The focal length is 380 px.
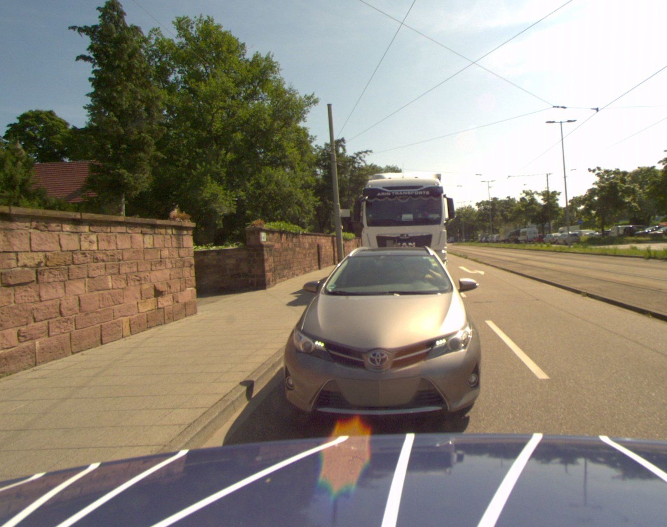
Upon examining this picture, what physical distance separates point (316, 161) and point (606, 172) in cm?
3388

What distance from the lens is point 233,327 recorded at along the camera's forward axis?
26.7ft

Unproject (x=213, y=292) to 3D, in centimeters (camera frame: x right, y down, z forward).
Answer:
(-382, 95, 1406)

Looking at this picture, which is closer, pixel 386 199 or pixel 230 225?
pixel 386 199

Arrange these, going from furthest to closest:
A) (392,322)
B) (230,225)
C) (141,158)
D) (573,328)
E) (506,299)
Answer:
1. (230,225)
2. (141,158)
3. (506,299)
4. (573,328)
5. (392,322)

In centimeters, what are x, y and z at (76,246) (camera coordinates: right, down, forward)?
(-348, -26, 618)

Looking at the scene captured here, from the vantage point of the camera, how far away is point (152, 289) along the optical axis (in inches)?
302

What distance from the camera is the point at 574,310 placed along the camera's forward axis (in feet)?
24.8

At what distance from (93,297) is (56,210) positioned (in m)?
20.6

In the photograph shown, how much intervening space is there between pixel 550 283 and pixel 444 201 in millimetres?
4736

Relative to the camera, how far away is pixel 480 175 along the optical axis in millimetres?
23470

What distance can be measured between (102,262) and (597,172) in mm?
49235

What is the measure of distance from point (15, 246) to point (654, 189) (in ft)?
159

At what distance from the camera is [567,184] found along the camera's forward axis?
2572 cm

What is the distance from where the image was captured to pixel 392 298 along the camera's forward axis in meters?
4.90

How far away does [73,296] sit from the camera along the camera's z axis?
20.1 feet

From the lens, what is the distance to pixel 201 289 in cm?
1421

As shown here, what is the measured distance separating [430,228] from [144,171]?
12.3 metres

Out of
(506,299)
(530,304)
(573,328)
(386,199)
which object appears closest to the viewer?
(573,328)

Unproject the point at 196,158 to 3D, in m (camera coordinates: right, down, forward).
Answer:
(-9.94, -8.17, 31.43)

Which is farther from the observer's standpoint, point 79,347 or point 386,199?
point 386,199

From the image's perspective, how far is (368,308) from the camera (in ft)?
12.7

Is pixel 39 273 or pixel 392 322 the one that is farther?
pixel 39 273
